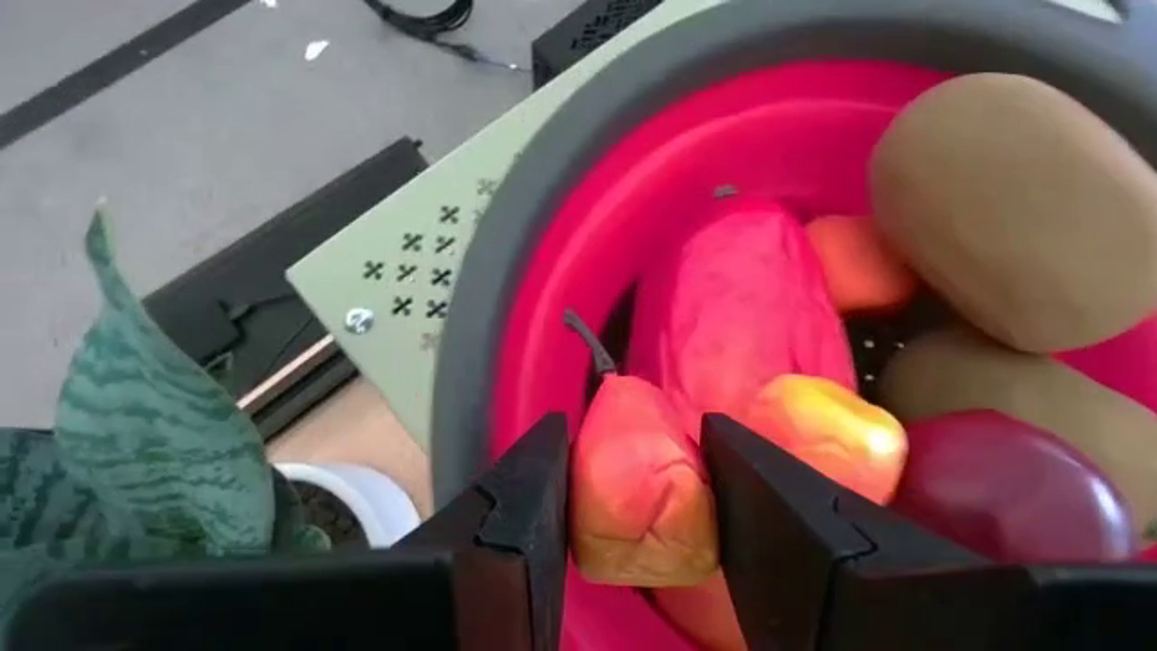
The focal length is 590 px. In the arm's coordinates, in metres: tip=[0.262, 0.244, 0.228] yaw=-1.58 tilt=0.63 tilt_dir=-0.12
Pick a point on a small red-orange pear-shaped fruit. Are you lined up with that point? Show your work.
Small red-orange pear-shaped fruit: at (630, 474)
Where the gripper would land if it went straight down: (637, 433)
Gap right in the picture ≈ -0.004 m
Gap up in the picture ≈ -0.008 m
Picture right, in the arm's axes = (cos(yaw), sin(yaw)) = (cos(-1.58), sin(-1.58)) = (-0.009, -1.000)
Picture up, in the arm's axes = (-sin(yaw), cos(yaw)) = (1.000, -0.009)
Move = gap right × picture right + gap up × picture up = -0.004 × (-0.009, -1.000) + (-0.008) × (1.000, -0.009) = (-0.008, 0.004) m
Target = tip + move = (0.262, 0.244) + (-0.008, 0.004) = (0.254, 0.248) m
Distance to move = √((-0.008)² + 0.004²) = 0.009 m
Lined up (within 0.02 m)? 0.009 < 0.02, so yes
